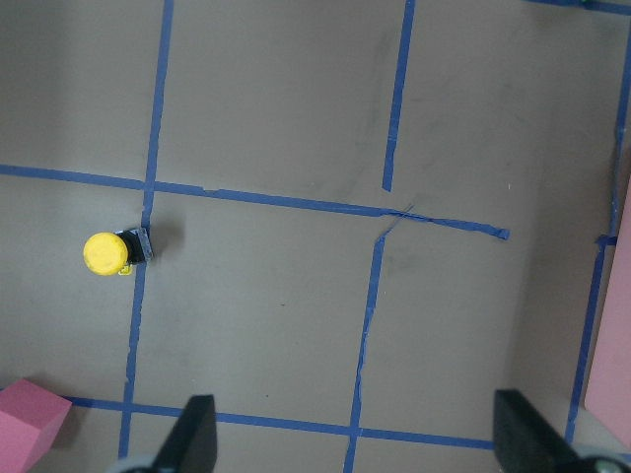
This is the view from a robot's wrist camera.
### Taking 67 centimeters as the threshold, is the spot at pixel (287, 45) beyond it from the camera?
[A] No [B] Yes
[A] No

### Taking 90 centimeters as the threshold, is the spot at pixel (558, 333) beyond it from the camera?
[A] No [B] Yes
[A] No

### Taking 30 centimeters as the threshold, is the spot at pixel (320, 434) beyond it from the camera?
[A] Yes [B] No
[A] Yes

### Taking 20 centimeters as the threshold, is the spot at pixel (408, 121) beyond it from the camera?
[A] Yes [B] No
[A] Yes

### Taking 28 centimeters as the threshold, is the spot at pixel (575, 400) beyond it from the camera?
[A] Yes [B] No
[A] Yes

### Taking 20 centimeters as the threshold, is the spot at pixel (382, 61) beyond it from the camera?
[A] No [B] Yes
[B] Yes

